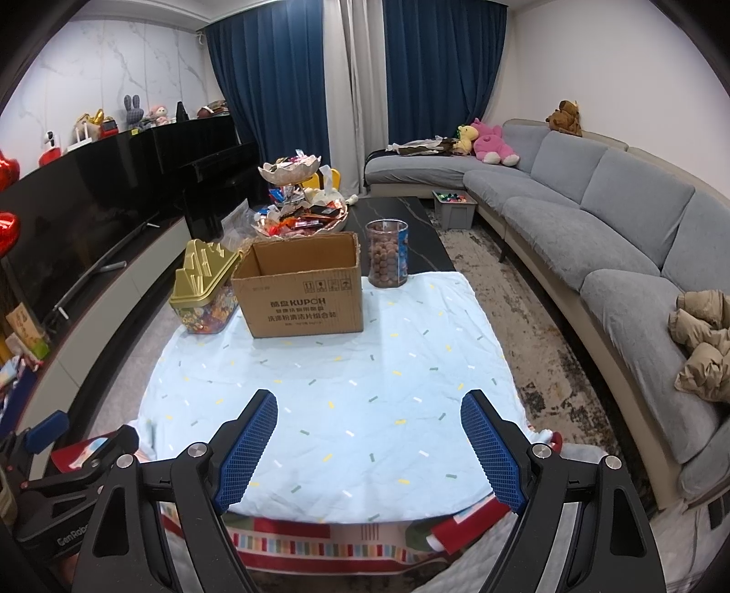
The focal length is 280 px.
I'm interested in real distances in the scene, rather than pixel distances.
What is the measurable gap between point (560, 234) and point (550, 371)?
52.6cm

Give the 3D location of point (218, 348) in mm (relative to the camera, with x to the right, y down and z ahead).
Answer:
(-323, 74, 537)

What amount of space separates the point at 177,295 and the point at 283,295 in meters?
0.276

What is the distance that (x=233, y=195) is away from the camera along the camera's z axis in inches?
75.57

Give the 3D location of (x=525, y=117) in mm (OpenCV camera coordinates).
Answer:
(1589, -1991, 2006)

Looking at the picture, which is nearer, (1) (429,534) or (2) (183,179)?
(1) (429,534)

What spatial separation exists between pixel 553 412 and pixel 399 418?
70.8 cm

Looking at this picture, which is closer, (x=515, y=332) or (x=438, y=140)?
(x=515, y=332)

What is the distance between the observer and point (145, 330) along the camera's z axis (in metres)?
1.240

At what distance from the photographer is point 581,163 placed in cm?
122.5

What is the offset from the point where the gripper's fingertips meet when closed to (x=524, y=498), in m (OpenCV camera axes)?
(0.043, 0.016, -0.071)

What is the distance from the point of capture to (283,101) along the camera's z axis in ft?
6.699

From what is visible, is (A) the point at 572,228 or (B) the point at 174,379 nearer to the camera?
(B) the point at 174,379

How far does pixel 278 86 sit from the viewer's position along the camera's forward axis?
1932 millimetres

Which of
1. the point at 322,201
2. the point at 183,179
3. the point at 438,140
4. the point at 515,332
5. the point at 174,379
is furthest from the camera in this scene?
the point at 438,140

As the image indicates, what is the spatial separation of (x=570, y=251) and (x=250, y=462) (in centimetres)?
109.1

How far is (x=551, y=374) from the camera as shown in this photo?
34.77 inches

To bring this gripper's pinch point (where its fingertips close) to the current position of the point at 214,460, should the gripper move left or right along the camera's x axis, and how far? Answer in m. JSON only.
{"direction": "left", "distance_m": 0.049}

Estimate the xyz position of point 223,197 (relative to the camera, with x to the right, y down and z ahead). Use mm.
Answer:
(-1188, -952, 1933)

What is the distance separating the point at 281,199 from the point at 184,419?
0.962 meters

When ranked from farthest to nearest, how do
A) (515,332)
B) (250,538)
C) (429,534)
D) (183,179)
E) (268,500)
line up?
(183,179)
(515,332)
(250,538)
(268,500)
(429,534)

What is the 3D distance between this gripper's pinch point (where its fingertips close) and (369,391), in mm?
329

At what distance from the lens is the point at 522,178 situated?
1626 millimetres

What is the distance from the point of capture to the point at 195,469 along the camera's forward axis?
6.3 cm

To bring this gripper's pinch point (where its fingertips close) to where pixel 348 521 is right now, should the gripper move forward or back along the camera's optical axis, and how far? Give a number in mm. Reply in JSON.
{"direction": "forward", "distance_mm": 154}

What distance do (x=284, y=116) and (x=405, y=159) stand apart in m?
1.332

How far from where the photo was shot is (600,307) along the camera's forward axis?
66.6 centimetres
